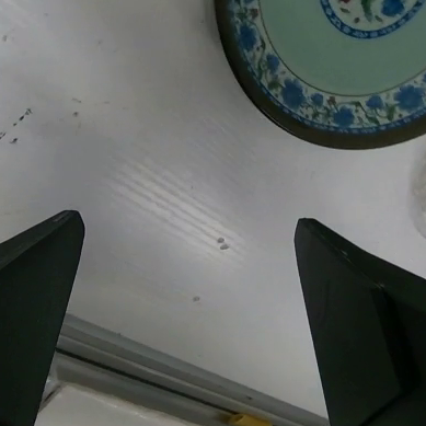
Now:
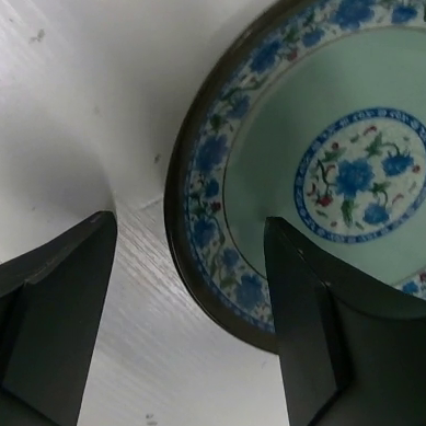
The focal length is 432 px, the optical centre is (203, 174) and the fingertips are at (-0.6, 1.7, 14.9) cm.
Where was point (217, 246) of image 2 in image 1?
[260, 52]
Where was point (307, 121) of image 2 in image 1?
out of view
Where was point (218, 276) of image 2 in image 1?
[265, 79]
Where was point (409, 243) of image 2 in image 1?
[424, 31]
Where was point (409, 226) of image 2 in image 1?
[422, 13]
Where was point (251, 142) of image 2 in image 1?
out of view
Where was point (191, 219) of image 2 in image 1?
[236, 22]
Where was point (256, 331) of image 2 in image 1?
[303, 126]
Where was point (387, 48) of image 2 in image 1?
out of view
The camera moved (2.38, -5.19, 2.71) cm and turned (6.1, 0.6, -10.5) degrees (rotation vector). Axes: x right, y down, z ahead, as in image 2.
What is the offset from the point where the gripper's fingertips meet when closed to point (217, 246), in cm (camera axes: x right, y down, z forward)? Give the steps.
In image 1: (260, 52)
Lens distortion: small
With the camera's turn undone = (260, 52) rotated by (-6.1, -0.6, 10.5) degrees = (271, 112)
Disparity in y = 112 − 246 = -134 px
Pixels from centre = 112 − 174 = -62 px
Depth = (focal length × move down − pixels from centre × move ahead) ÷ disparity = (432 × (-5.19) − (-62) × 2.71) ÷ (-134) = (-2242.08 − (-168.02)) ÷ (-134) = -2074.06 ÷ (-134) = 15.5 cm
Right of the camera = (x − centre x) × depth ÷ focal length = (217 − 203) × 15.5 ÷ 432 = 0.5 cm
Down from the camera = (y − centre y) × depth ÷ focal length = (246 − 174) × 15.5 ÷ 432 = 2.6 cm
From the fingertips = (right, down, depth) − fingertips = (0.5, 2.6, 15.5) − (-0.6, 1.7, 14.9) = (1.1, 0.9, 0.6) cm
Between the fingers? yes
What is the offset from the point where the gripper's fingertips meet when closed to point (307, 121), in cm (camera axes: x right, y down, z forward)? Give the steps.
In image 1: out of view, so can't triangulate
Depth ≈ 14.2 cm
Right of the camera = (x − centre x) × depth ÷ focal length = (307 − 203) × 14.2 ÷ 432 = 3.4 cm
Down from the camera = (y − centre y) × depth ÷ focal length = (121 − 174) × 14.2 ÷ 432 = -1.7 cm
From the fingertips = (right, down, depth) − fingertips = (3.4, -1.7, 14.2) − (-0.6, 1.7, 14.9) = (4.0, -3.4, -0.7) cm
Between the fingers? no
